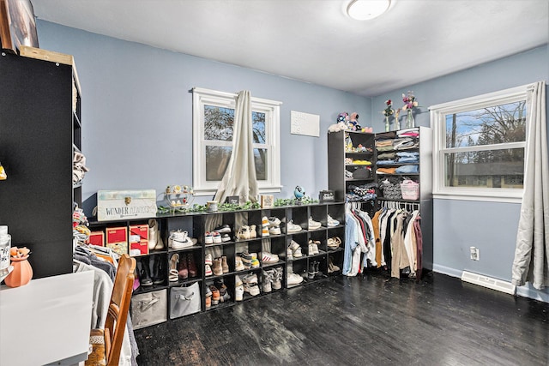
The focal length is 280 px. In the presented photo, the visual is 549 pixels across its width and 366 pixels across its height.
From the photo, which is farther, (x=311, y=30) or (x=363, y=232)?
(x=363, y=232)

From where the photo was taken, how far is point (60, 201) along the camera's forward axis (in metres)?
1.37

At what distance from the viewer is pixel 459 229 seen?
3494 mm

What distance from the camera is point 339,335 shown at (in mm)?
2248

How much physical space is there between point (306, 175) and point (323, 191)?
346 mm

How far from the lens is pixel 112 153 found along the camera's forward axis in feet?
8.46

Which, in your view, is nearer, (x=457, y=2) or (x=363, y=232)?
(x=457, y=2)

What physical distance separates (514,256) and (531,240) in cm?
32

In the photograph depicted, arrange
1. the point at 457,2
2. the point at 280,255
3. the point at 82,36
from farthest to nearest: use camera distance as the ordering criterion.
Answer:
the point at 280,255, the point at 82,36, the point at 457,2

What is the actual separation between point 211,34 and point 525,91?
126 inches

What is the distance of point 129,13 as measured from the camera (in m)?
2.22

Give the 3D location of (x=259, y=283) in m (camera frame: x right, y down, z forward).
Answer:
(-0.16, 1.08, 3.04)

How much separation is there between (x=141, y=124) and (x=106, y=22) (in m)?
0.86

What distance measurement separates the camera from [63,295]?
1.11 m

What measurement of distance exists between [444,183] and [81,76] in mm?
4242

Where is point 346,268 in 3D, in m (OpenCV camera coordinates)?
(0.91, 1.08, 3.57)

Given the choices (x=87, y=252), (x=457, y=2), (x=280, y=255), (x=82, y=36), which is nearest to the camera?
(x=87, y=252)

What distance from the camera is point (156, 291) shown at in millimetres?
2443

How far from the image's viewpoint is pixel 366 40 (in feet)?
8.75

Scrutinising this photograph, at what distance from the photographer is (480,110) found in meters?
3.39

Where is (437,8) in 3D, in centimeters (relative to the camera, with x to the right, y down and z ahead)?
(123, -132, 214)

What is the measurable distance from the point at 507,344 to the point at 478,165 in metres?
2.08
